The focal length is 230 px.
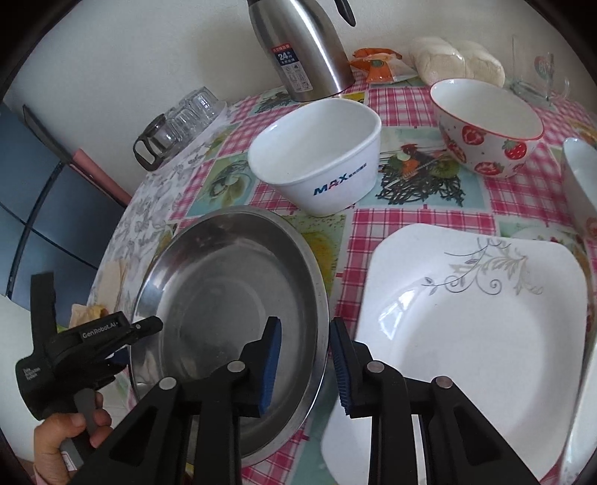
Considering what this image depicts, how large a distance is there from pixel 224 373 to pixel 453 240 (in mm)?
145

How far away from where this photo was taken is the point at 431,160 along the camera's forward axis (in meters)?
0.183

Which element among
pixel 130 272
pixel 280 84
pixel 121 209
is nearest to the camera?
pixel 130 272

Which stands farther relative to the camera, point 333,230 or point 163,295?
point 163,295

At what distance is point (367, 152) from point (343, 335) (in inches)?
4.78

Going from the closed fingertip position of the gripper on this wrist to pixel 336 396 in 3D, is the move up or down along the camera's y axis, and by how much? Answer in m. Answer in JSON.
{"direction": "down", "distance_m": 0.052}

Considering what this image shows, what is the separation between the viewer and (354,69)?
1.079ft

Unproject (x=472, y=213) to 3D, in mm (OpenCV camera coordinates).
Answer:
(139, -41, 146)

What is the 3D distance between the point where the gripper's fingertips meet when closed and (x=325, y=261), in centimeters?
6.9

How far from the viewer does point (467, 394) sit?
0.097 metres

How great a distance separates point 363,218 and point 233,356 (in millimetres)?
159

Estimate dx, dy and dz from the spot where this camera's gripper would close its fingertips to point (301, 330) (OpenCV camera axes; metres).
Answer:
(-0.002, 0.011, 0.028)

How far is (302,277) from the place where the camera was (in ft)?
0.528

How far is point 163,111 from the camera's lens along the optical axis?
1.815 ft

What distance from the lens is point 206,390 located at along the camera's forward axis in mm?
64

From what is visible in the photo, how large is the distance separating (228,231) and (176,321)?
11.5cm

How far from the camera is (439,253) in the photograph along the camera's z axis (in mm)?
127

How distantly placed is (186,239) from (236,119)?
34.2cm

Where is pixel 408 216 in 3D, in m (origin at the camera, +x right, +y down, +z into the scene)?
(0.086, -0.038, 0.170)

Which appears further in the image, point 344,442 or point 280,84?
point 280,84

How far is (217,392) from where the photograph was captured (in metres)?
0.063

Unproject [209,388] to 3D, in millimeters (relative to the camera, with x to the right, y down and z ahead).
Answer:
(-31, 42, 65)

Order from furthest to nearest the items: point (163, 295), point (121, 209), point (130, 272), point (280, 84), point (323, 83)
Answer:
point (121, 209)
point (280, 84)
point (130, 272)
point (323, 83)
point (163, 295)

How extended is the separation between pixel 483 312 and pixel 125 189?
1.687 meters

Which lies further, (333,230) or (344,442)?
(333,230)

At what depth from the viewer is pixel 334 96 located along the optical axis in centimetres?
30.7

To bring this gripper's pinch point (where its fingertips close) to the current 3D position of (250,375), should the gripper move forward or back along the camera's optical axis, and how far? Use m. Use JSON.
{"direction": "back", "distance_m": 0.053}
